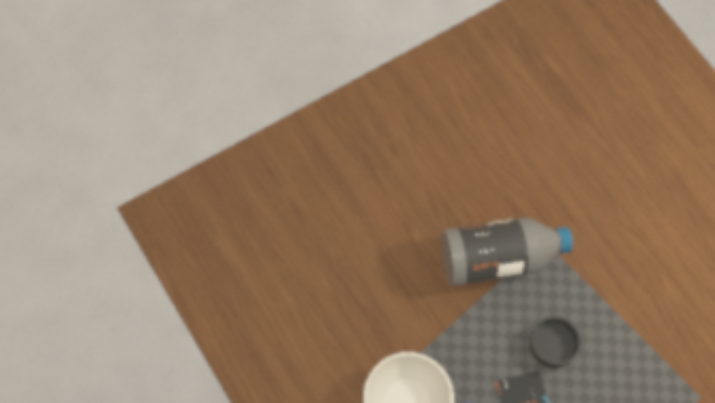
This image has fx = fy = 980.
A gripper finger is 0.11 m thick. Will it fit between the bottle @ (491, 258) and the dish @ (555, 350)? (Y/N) N
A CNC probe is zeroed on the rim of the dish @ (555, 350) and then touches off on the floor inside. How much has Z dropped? around 0.02 m
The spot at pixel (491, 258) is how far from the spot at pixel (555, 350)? around 0.13 m
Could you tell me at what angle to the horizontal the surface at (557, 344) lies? around 0 deg
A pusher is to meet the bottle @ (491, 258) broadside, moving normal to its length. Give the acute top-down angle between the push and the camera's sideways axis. around 77 deg
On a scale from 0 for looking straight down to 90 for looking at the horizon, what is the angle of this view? around 22 deg
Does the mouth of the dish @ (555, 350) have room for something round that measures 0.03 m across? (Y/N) Y
